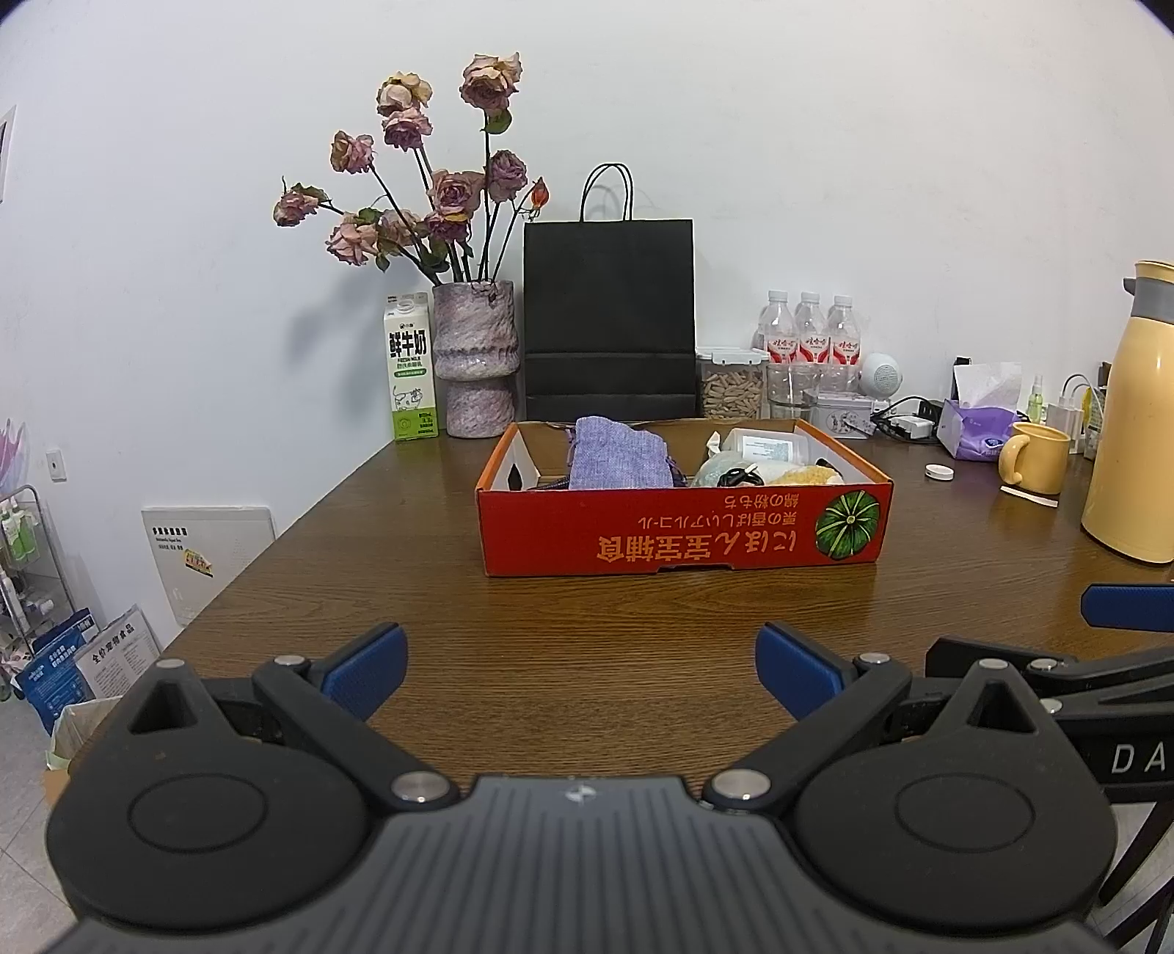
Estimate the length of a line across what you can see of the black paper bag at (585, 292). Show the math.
Real span ≈ 25.0 cm
Edge pixels: (524, 294), (694, 290)
Span in the image = √((694 - 524)² + (294 - 290)²) = 170 px
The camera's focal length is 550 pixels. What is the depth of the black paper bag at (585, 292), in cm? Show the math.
Depth = focal length · real span / span in the image = 550 · 25.0 / 170 = 80.9 cm
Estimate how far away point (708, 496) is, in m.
0.39
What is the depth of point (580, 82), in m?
0.74
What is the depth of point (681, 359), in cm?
79.0
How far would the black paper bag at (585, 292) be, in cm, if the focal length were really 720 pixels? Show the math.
Depth = focal length · real span / span in the image = 720 · 25.0 / 170 = 105.9 cm
